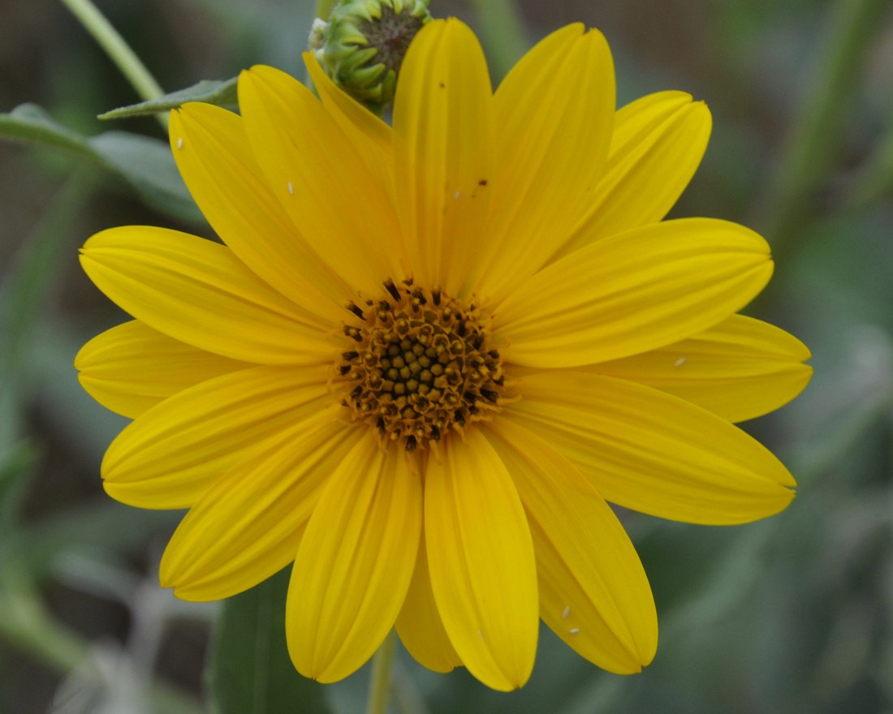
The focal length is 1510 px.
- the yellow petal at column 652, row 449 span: 31 mm.
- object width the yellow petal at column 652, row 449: 13 mm.
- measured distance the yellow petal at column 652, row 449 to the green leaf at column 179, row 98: 61 mm.
